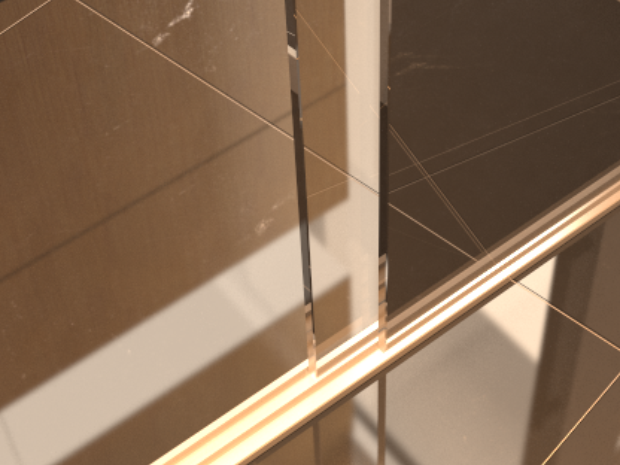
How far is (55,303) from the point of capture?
2155mm

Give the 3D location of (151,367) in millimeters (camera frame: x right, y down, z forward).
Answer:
(-247, 208, 2073)

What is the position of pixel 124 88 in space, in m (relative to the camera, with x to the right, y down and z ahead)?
(-0.35, -0.27, 2.45)

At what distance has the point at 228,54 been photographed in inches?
98.4

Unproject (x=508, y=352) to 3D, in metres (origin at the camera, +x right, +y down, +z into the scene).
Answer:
(0.31, 0.18, 2.07)

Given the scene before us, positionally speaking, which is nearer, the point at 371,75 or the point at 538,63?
the point at 371,75

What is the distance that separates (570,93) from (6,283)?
3.15 feet

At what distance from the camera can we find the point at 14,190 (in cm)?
231

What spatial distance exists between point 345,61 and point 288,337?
25.8 inches

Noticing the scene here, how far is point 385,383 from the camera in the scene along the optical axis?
204 centimetres

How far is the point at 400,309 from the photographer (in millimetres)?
1996

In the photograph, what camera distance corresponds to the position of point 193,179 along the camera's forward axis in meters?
2.31

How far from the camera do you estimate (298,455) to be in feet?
6.46

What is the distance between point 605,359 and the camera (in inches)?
80.8

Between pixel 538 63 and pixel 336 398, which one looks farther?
pixel 336 398

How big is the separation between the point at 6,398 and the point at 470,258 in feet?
2.44

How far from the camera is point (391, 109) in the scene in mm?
1634

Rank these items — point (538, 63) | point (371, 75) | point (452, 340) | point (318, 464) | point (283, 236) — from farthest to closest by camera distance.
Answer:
point (283, 236) → point (452, 340) → point (318, 464) → point (538, 63) → point (371, 75)

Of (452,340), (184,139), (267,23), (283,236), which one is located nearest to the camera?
(452,340)

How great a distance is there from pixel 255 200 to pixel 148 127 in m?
0.27

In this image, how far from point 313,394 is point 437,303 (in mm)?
238

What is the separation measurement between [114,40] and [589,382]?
1119 millimetres

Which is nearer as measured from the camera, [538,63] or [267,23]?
[538,63]
